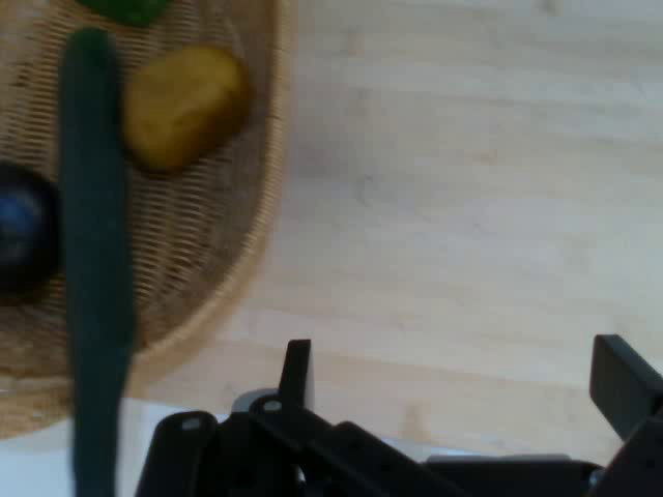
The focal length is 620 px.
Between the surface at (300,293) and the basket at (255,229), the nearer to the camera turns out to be the basket at (255,229).
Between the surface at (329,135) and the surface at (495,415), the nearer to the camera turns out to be the surface at (495,415).
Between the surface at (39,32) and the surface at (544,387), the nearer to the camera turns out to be the surface at (544,387).
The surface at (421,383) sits 38.9 cm from the camera.
